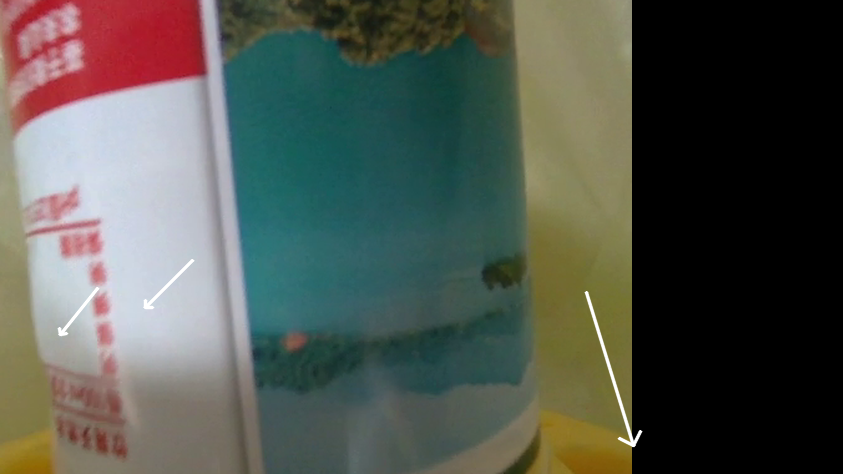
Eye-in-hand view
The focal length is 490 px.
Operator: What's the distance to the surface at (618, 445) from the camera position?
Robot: 2.7 inches
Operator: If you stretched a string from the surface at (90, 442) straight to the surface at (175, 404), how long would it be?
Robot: 0.6 inches
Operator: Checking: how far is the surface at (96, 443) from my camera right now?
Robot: 2.4 inches
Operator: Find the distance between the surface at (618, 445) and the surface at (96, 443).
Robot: 2.8 inches
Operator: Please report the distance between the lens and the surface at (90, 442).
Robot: 2.4 inches
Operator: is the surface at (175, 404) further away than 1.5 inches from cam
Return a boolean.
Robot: true
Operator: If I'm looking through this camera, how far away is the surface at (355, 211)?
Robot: 2.3 inches
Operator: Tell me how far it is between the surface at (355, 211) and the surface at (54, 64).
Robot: 1.6 inches
